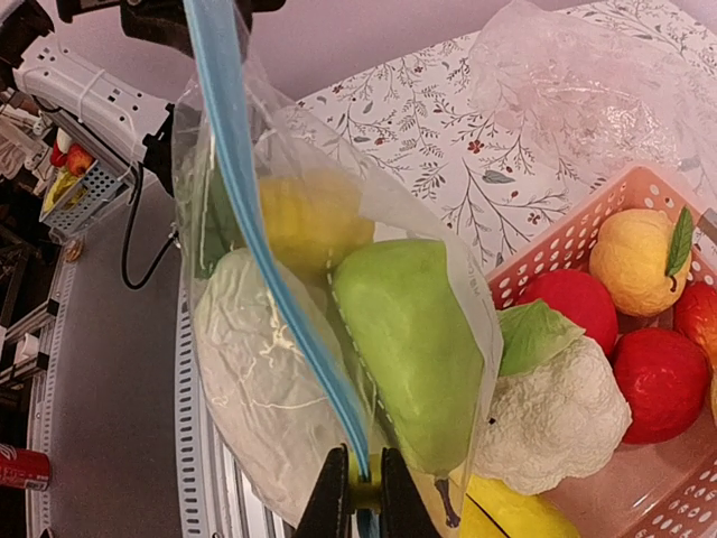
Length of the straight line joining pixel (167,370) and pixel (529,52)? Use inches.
Estimated: 23.8 in.
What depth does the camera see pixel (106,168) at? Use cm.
About 59.8 cm.
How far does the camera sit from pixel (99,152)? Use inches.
Approximately 22.4 in.
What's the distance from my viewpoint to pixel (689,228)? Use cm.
Roughly 18.1 cm from the viewpoint.
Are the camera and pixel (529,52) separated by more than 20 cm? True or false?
True
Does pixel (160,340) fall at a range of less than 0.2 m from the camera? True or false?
False
